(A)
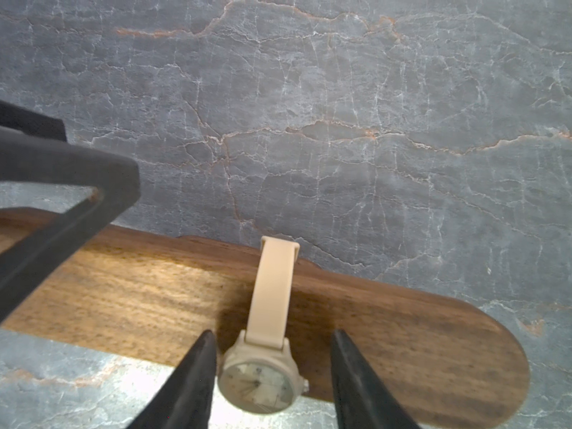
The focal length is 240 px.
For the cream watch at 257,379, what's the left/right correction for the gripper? Roughly 0.5cm left for the cream watch at 257,379.
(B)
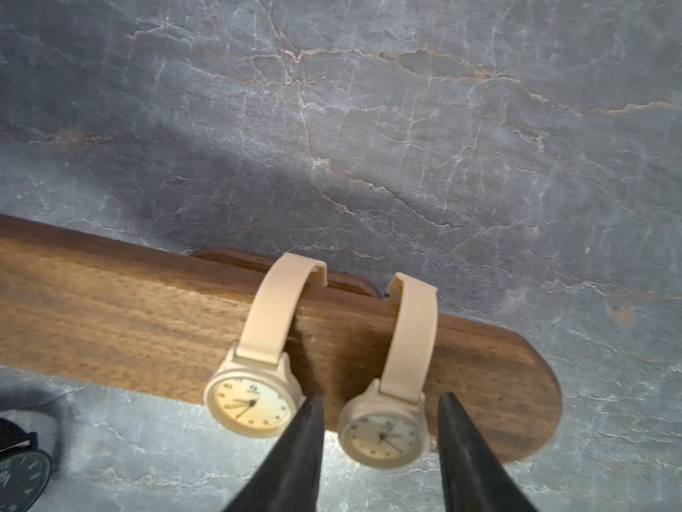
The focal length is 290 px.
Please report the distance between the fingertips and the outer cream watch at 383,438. The fingertips are 1.3cm from the outer cream watch at 383,438.
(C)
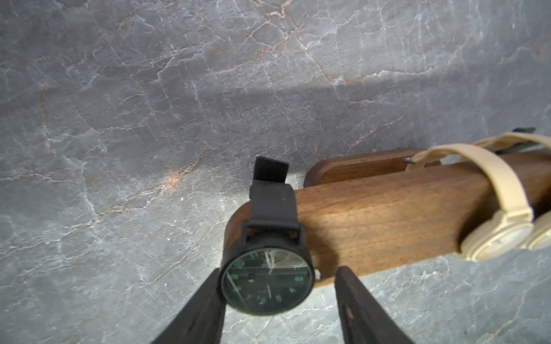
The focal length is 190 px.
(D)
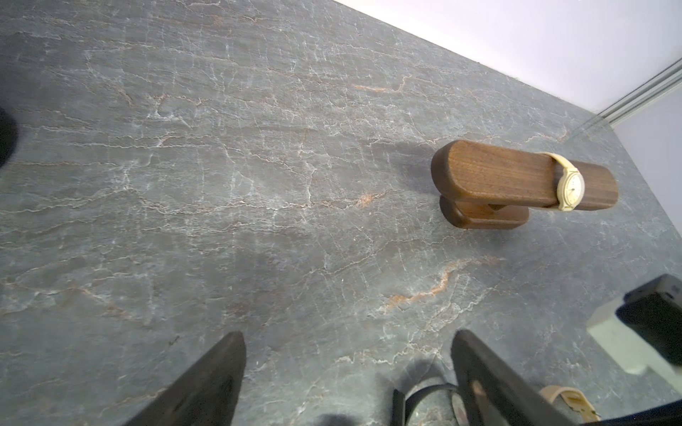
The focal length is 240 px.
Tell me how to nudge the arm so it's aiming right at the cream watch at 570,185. I'd say 22.1cm right and 0.3cm up.
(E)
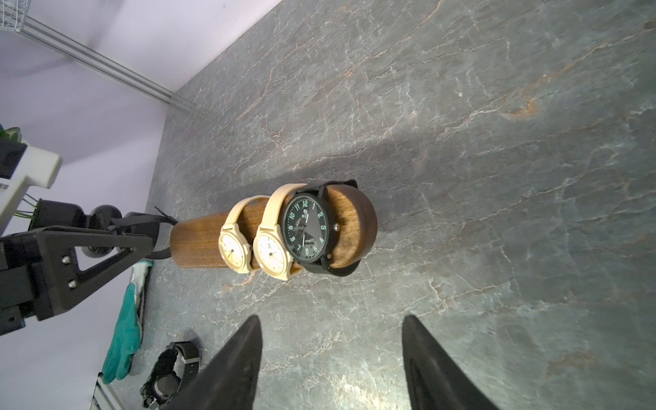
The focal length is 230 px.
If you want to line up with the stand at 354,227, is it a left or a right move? Right, as far as I can tell.
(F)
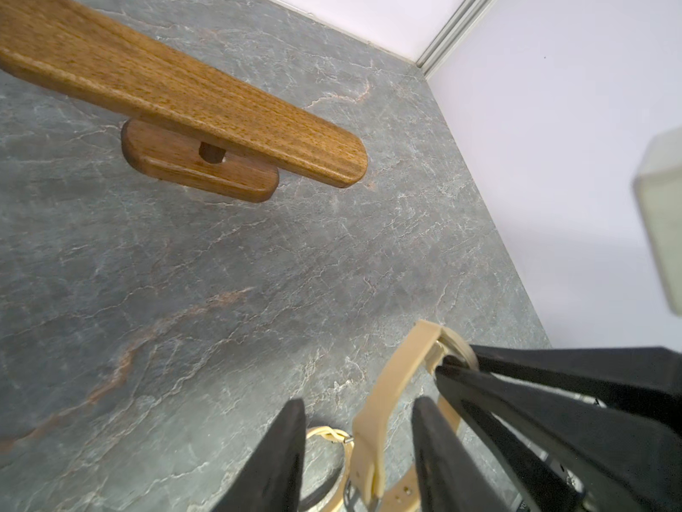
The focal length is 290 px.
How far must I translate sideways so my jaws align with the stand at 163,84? From here, 12.5cm left.
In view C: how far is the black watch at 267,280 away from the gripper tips Around 1.9cm to the black watch at 267,280.
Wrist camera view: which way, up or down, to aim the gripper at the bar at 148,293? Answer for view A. I'd say up.
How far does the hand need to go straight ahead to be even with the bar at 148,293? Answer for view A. Roughly 1.0cm.
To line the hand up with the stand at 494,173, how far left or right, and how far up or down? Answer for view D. That's 13.4cm right and 1.9cm up.
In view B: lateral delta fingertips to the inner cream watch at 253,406 That's 4.3cm left.
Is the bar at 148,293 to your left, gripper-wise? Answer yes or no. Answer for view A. Yes
